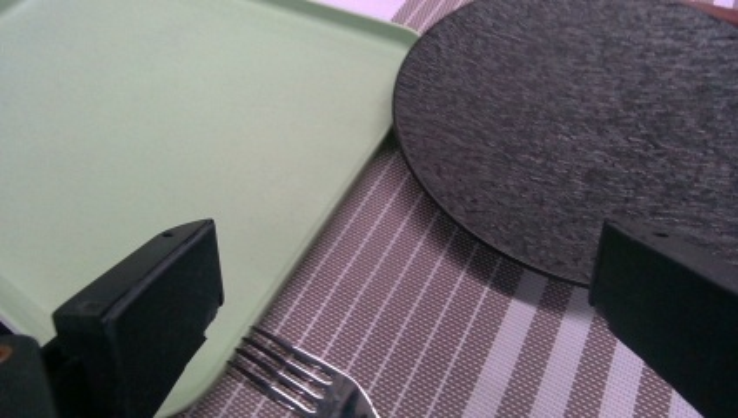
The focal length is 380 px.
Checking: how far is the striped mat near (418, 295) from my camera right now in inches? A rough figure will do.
7 in
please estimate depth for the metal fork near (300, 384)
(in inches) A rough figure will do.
7 in
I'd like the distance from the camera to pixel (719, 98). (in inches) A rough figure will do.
8 in
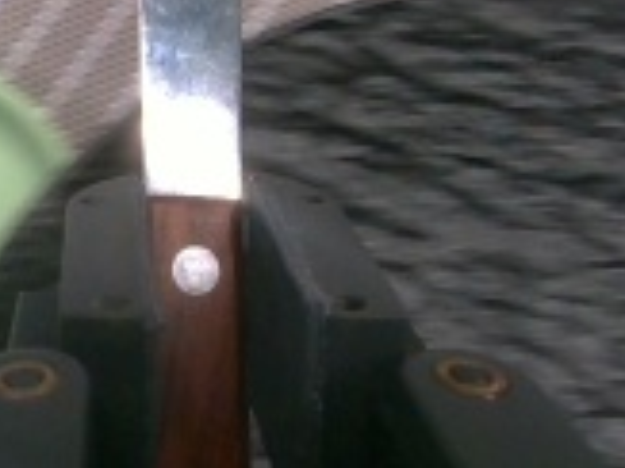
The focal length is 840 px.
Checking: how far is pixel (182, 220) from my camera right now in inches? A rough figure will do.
4 in
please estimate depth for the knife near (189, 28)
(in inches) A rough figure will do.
4 in
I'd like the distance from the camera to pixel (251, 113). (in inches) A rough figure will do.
6 in
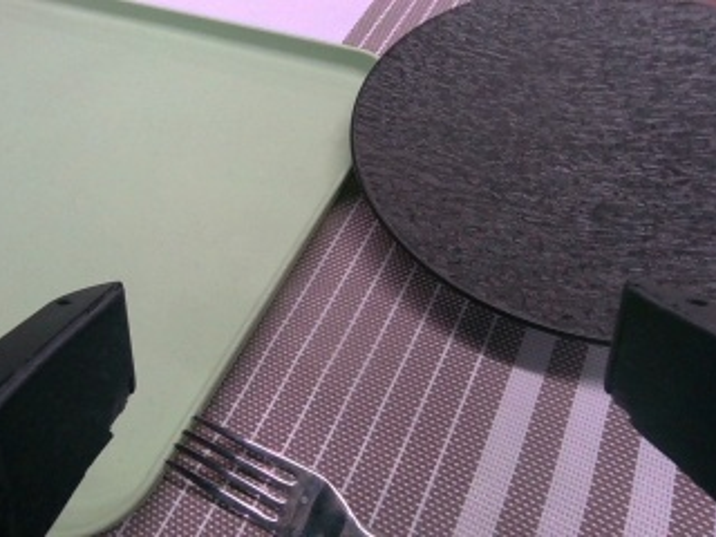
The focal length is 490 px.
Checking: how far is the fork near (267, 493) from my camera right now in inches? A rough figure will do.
7 in
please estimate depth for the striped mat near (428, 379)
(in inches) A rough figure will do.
7 in
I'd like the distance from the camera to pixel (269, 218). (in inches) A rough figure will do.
9 in
